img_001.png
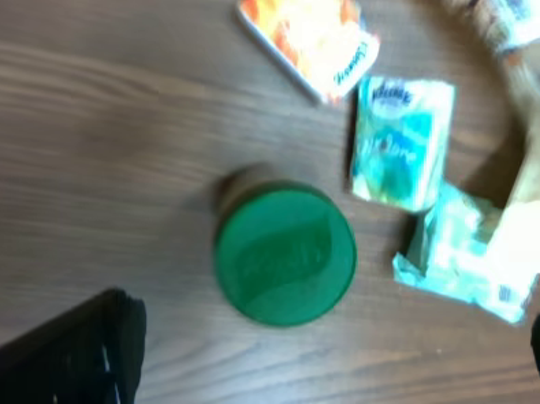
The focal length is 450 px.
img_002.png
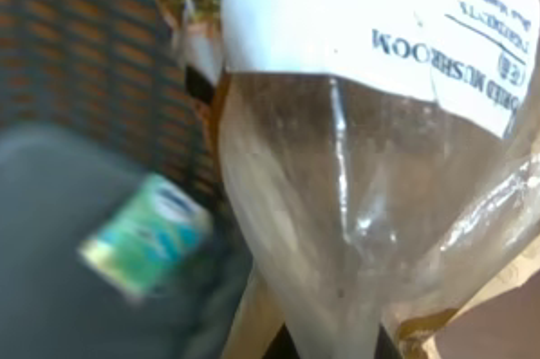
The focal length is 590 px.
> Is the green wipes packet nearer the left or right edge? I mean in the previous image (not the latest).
right
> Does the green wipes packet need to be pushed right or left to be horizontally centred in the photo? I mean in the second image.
right
